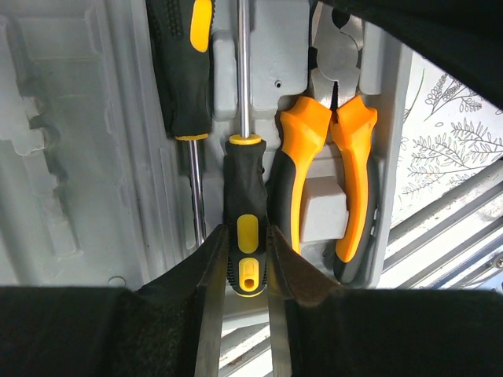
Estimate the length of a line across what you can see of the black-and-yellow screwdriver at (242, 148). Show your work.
Physical span ~ 1.7 cm
Opposite edges: (225, 149), (265, 147)
Span in pixels = sqrt((265 - 225)**2 + (149 - 147)**2) = 40 px
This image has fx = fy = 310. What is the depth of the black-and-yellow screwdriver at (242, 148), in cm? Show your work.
Distance = focal length * physical span / span in pixels = 310 * 1.7 / 40 = 13.2 cm
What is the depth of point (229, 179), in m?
0.135
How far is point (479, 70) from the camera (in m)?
0.065
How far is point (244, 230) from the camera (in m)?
0.138
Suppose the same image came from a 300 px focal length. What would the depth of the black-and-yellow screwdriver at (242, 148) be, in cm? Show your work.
Distance = focal length * physical span / span in pixels = 300 * 1.7 / 40 = 12.8 cm
